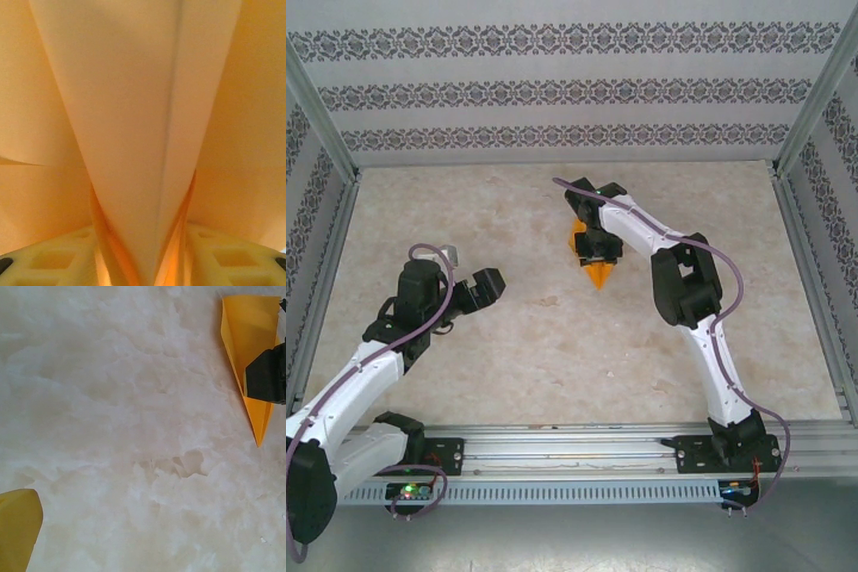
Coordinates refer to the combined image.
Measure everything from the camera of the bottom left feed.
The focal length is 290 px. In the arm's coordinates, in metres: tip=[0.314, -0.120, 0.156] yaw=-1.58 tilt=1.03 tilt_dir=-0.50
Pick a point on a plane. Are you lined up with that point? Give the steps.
Plane: pixel (248, 341)
Where the gripper would land if lowered straight down: (50, 513)
Gap right in the image ≈ 0.197 m
Gap up in the image ≈ 0.210 m
Image right, in the arm's axes = (cos(yaw), sin(yaw)) = (cos(-1.58), sin(-1.58)) = (-0.009, -1.000)
Image up, in the arm's axes = (-sin(yaw), cos(yaw)) = (1.000, -0.009)
Move = gap right × image right + gap up × image up = 0.197 × (-0.009, -1.000) + 0.210 × (1.000, -0.009) = (0.208, -0.199) m
New position = tip + move = (0.314, -0.120) + (0.208, -0.199) = (0.522, -0.319) m
Length of the move = √(0.208² + (-0.199)²) = 0.288 m
Lined up (within 0.02 m)? 0.288 ≥ 0.02, so no
